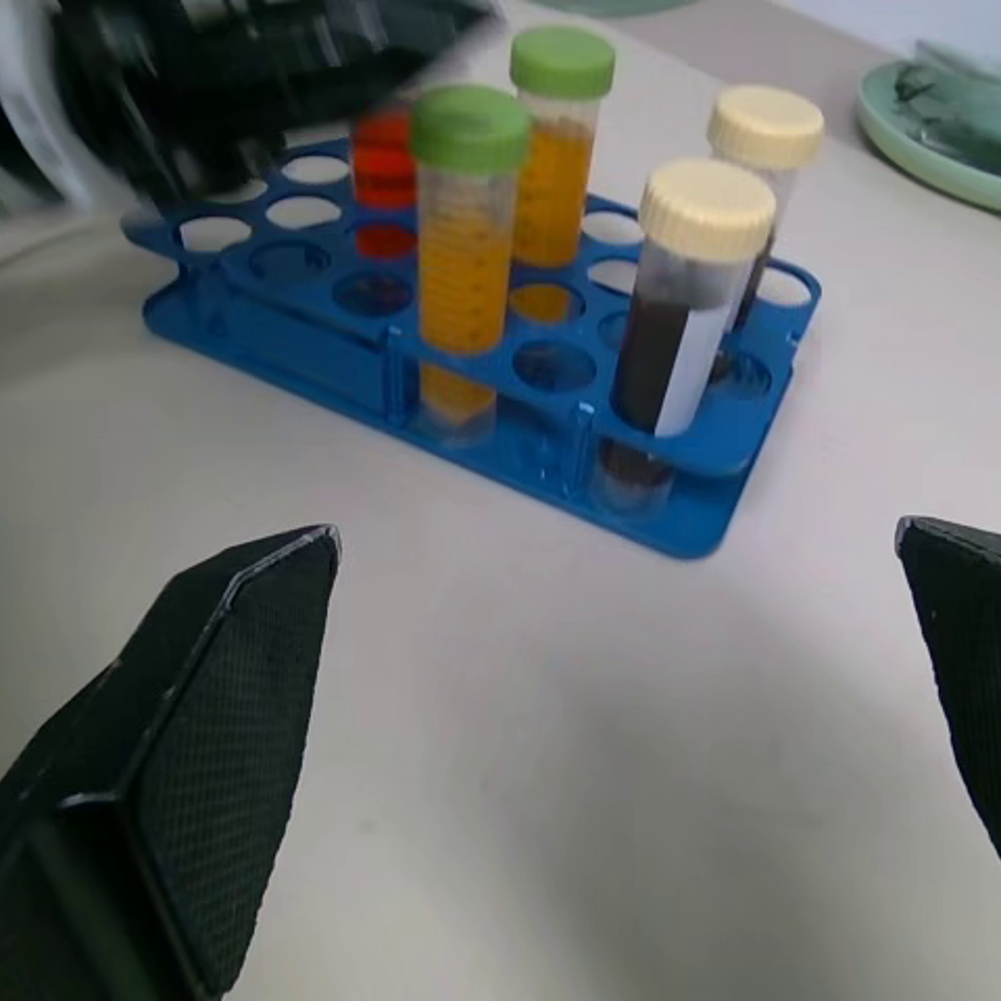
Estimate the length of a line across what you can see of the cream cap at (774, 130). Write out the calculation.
Actual span: about 3.3 cm
Edges: (712, 118), (820, 139)
Span in pixels = sqrt((820 - 712)^2 + (139 - 118)^2) = 110 px
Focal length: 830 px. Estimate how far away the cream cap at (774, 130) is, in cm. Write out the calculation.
Depth = focal length * actual span / span in pixels = 830 * 3.3 / 110 = 24.9 cm
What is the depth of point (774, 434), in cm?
32.8
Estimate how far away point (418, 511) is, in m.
0.281
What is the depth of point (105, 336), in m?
0.320
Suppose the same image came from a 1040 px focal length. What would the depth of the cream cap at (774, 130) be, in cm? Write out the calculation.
Depth = focal length * actual span / span in pixels = 1040 * 3.3 / 110 = 31.2 cm
